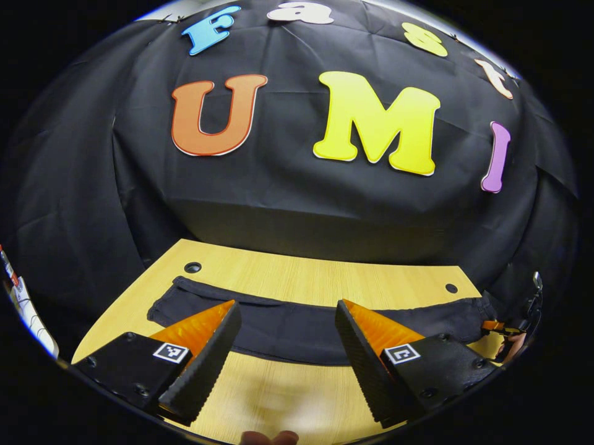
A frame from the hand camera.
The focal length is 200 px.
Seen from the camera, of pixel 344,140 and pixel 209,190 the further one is pixel 209,190.
